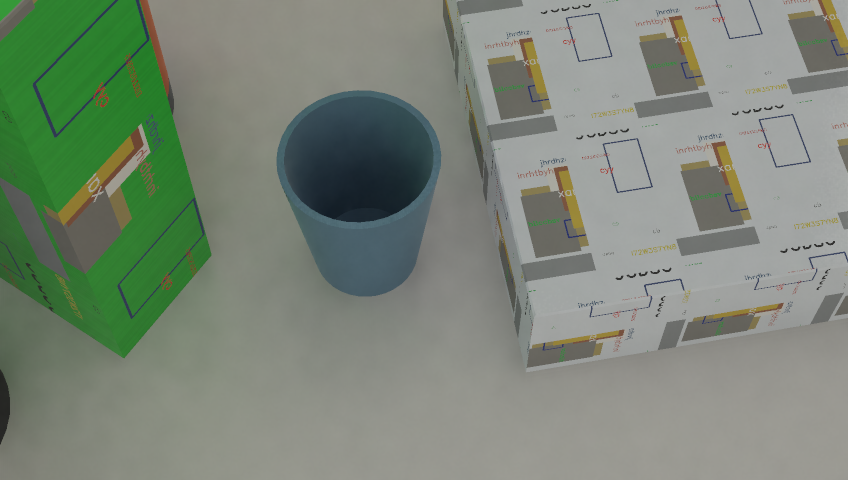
Determine whether the cup at (x=361, y=181) is positioned at a distance of less than 30 in from the camera. Return a boolean. -> True
the spot at (x=761, y=313) further than 50 in from cam
Return a boolean. -> False
Where along the depth axis is the spot at (x=442, y=236), counting from the camera? -> 25 in.
Report the depth value at the spot at (x=97, y=134). -> 19 in.
Which is nearer to us in this shot, the spot at (x=441, y=193) or the spot at (x=82, y=97)? -> The spot at (x=82, y=97).
Estimate how far from the lens the spot at (x=678, y=476) is. -> 22 in.
